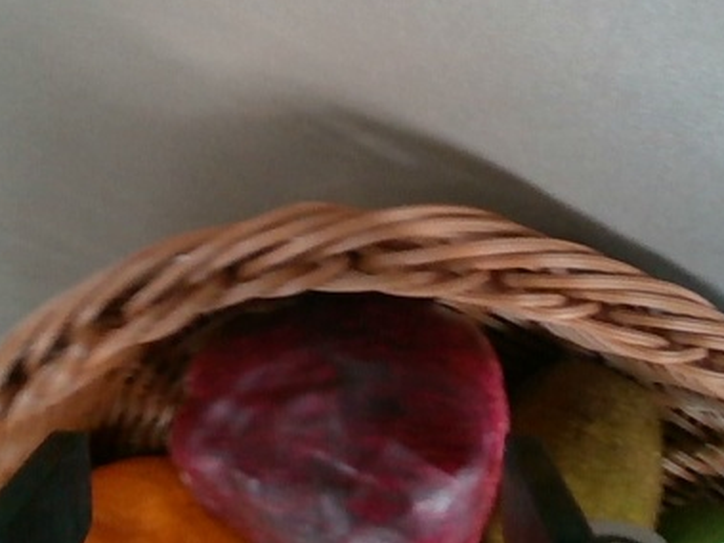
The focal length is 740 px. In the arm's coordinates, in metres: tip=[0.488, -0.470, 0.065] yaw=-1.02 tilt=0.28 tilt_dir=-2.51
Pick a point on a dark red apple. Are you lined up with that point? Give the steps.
Dark red apple: at (346, 442)
Where the gripper would land: (295, 479)
Offset right in the picture ≈ 0.011 m
Offset up in the picture ≈ 0.011 m
Picture right, in the arm's axes = (cos(yaw), sin(yaw)) = (cos(-1.02), sin(-1.02)) = (0.523, -0.852)
Picture up, in the arm's axes = (-sin(yaw), cos(yaw)) = (0.852, 0.523)
Move = offset right * picture right + offset up * picture up = 0.011 * (0.523, -0.852) + 0.011 * (0.852, 0.523) = (0.015, -0.004) m
New position = tip + move = (0.488, -0.470) + (0.015, -0.004) = (0.503, -0.474) m
Distance to move = sqrt(0.015^2 + (-0.004)^2) = 0.016 m
Lined up (within 0.02 m)? 0.016 < 0.02, so yes
